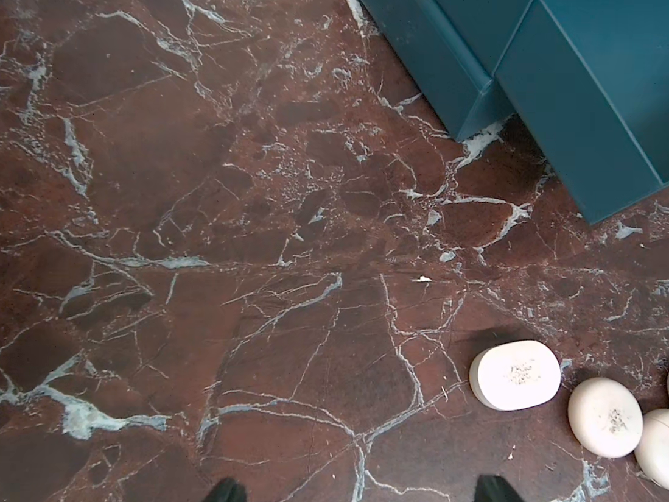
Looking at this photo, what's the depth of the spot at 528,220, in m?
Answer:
Approx. 0.329 metres
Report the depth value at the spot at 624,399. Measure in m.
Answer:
Approx. 0.269 metres
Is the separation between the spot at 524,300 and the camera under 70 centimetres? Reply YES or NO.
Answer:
YES
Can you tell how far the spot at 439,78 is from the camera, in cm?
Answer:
Approx. 31.8 centimetres
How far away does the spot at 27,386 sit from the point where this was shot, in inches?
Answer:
Approx. 11.1 inches
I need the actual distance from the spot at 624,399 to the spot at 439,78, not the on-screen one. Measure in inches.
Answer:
Approx. 10.1 inches
